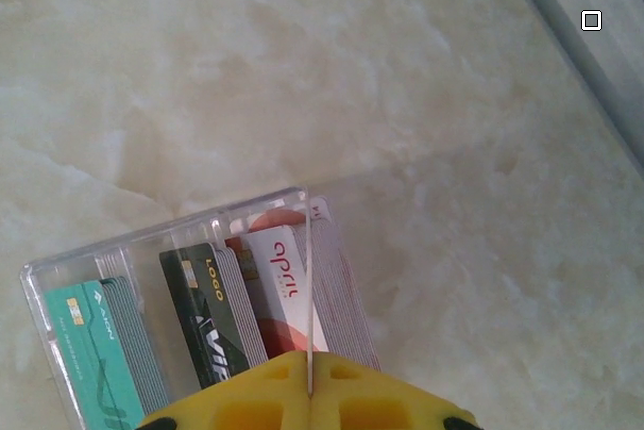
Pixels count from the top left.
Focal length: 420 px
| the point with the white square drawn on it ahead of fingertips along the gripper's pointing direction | 230 mm |
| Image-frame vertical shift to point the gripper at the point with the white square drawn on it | Up |
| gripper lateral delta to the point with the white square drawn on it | Right 189 mm |
